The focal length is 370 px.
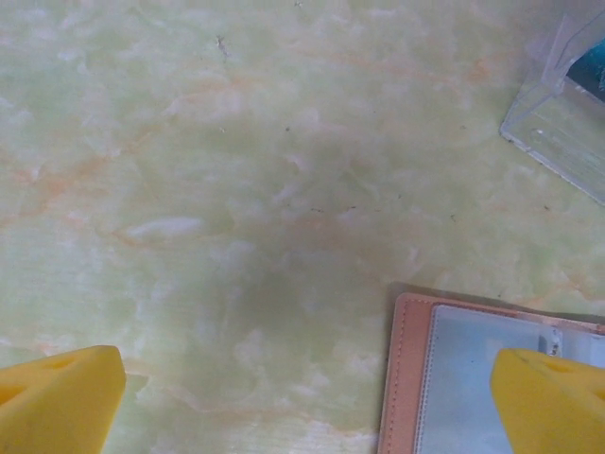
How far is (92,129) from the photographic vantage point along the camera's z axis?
15.9cm

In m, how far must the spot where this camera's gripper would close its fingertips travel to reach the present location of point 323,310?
0.07

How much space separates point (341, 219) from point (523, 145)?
0.11m

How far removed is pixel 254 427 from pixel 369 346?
58 millimetres

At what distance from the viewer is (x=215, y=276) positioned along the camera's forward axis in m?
0.16

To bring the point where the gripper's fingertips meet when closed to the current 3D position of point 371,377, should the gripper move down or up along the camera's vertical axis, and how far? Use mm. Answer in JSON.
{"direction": "down", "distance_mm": 36}

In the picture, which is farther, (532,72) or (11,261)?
(532,72)

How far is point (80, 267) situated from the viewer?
0.492 feet

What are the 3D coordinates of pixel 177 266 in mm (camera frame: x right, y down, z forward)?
(-53, 17, 156)

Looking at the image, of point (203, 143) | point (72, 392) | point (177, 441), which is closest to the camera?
point (72, 392)

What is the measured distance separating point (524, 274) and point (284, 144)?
13.3 centimetres

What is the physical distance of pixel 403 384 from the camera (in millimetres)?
162

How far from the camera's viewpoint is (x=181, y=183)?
162 mm

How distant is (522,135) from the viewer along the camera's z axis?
194 mm

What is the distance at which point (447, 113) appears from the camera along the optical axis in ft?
0.62

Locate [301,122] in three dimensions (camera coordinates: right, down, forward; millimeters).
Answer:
(-1, -49, 175)

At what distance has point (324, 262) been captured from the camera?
0.547 feet

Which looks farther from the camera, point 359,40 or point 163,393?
point 359,40

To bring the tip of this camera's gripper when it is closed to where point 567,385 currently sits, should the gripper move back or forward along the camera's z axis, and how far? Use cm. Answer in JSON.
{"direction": "back", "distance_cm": 2.6}

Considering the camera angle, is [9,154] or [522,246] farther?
[522,246]

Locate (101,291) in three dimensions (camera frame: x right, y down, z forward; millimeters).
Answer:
(-82, 26, 150)

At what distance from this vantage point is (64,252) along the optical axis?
0.15m

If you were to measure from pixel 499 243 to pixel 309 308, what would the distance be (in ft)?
0.33

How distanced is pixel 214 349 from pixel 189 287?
28 millimetres

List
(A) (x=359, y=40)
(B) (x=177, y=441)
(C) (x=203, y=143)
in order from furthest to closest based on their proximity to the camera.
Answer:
(A) (x=359, y=40), (C) (x=203, y=143), (B) (x=177, y=441)

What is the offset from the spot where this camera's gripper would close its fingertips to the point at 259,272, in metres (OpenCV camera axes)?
(-0.020, -0.010, 0.066)

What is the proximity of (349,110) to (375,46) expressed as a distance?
39 millimetres
